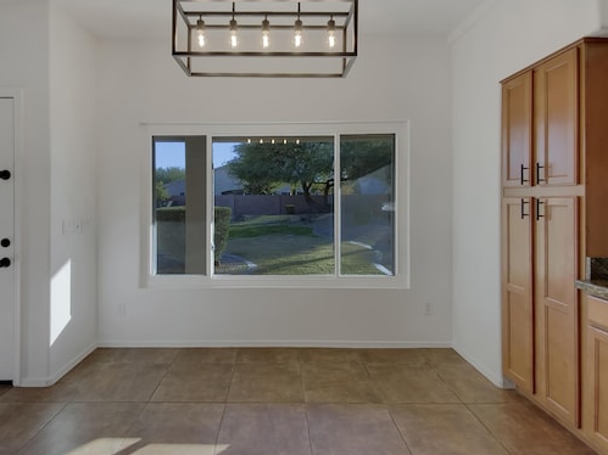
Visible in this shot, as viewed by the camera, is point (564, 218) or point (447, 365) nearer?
point (564, 218)

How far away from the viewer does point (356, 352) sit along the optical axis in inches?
155

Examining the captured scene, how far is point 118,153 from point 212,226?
1111 millimetres

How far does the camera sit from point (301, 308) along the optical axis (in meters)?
4.00

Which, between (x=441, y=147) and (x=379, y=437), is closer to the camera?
(x=379, y=437)

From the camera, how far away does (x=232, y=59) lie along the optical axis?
152 inches

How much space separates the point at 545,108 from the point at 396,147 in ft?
4.84

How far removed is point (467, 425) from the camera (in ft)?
8.88

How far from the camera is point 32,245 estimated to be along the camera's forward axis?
3.00 metres

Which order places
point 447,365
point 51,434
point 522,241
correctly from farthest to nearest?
point 447,365 → point 522,241 → point 51,434

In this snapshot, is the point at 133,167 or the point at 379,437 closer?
the point at 379,437

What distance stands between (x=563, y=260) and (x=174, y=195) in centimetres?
313

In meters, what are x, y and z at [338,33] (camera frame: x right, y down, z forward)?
(0.28, -1.63, 3.58)

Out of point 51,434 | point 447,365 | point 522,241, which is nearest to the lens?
point 51,434

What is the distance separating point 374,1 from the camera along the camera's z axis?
10.8 ft

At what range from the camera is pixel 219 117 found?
12.8ft

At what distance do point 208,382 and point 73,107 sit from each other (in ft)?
8.16

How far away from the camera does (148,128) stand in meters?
3.92

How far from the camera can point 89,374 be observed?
327 cm

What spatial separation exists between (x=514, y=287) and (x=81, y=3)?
150 inches

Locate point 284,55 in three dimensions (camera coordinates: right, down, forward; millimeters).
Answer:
(-103, -881, 2163)

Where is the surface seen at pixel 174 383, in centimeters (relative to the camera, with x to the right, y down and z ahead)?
(-98, 118, 315)

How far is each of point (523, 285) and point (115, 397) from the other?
2910 millimetres
